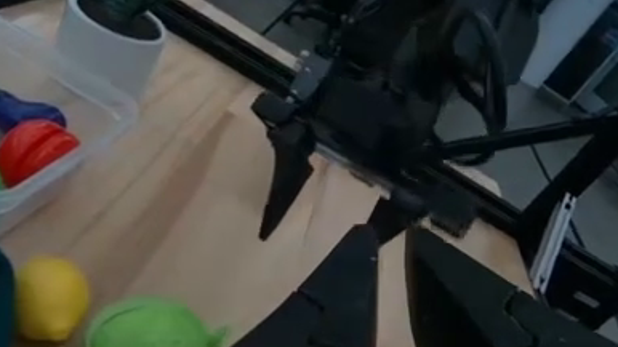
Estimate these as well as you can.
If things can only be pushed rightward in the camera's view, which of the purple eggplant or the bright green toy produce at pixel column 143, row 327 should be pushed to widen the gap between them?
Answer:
the bright green toy produce
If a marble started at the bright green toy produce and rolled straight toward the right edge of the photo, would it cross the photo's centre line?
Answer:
yes
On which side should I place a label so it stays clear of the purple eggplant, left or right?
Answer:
right
